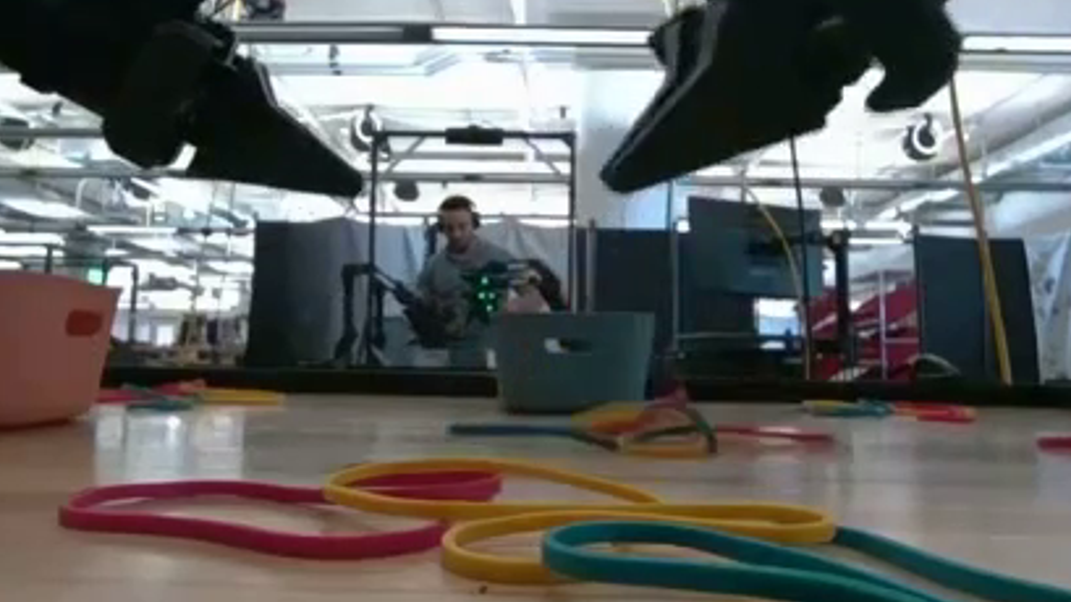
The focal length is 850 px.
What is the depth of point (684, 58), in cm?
35.7
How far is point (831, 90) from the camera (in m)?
0.31
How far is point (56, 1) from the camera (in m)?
0.35
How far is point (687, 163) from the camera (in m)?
0.33
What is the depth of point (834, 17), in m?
0.28
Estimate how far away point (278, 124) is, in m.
0.38
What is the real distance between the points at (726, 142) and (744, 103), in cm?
1.7
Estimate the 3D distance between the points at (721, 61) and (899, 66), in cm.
7.2
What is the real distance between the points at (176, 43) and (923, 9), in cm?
24.9
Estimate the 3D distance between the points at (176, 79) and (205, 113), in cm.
5.0
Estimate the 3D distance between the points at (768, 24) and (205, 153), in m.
0.23
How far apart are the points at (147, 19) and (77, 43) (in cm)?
7.3
